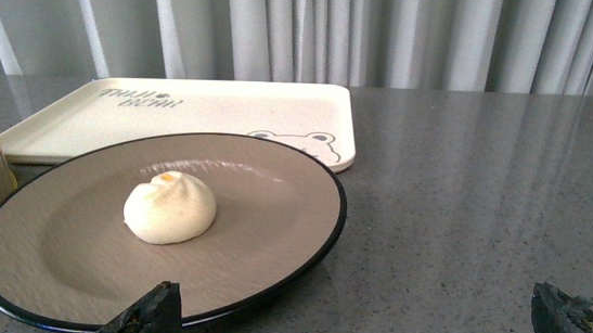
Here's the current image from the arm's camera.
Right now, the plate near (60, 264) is 22.1 cm from the gripper tips.
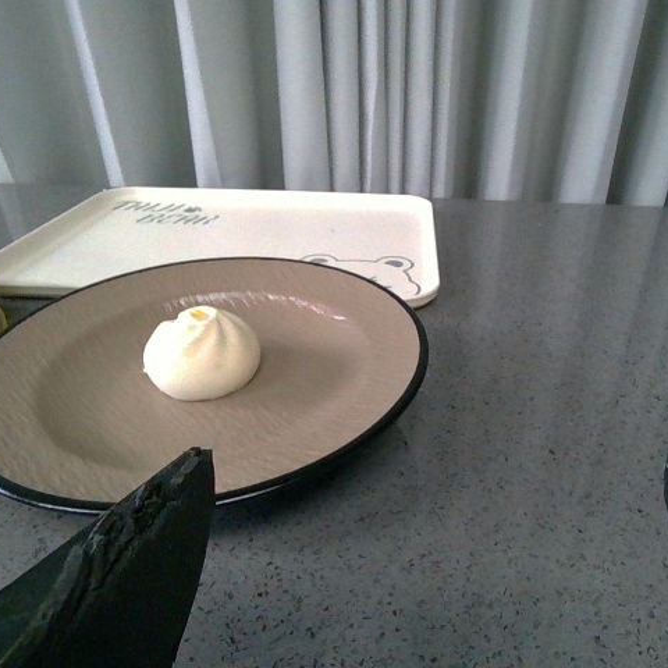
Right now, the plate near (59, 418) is 22.8 cm from the gripper tips.
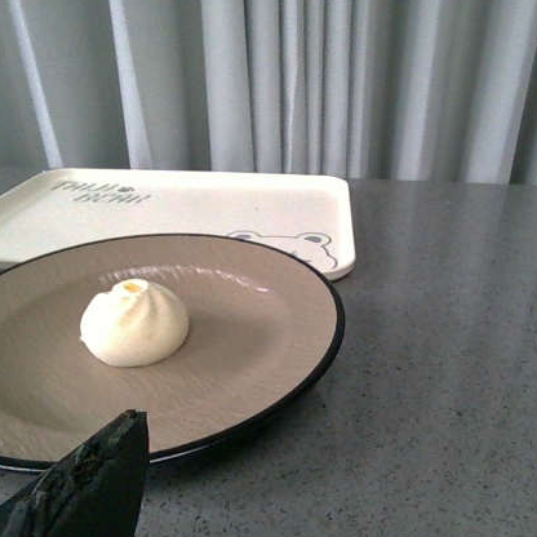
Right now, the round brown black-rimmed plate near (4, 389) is 22.2 cm from the gripper tips.
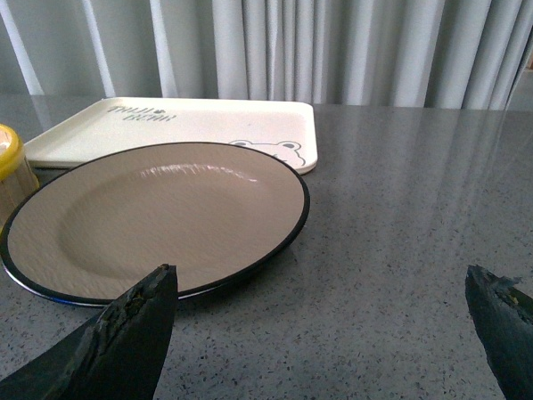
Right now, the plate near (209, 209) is 23.6 cm from the gripper tips.
